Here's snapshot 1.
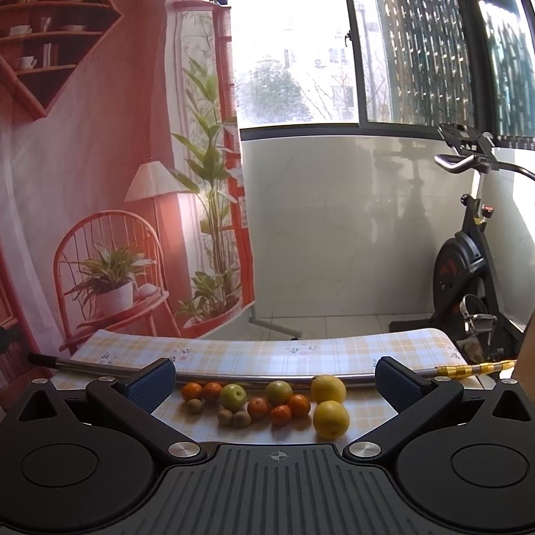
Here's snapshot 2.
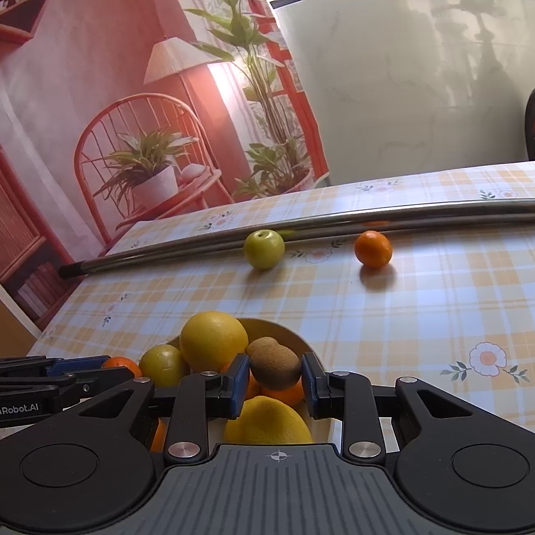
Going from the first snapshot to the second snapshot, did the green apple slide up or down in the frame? Up
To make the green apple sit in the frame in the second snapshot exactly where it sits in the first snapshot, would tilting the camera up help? Yes
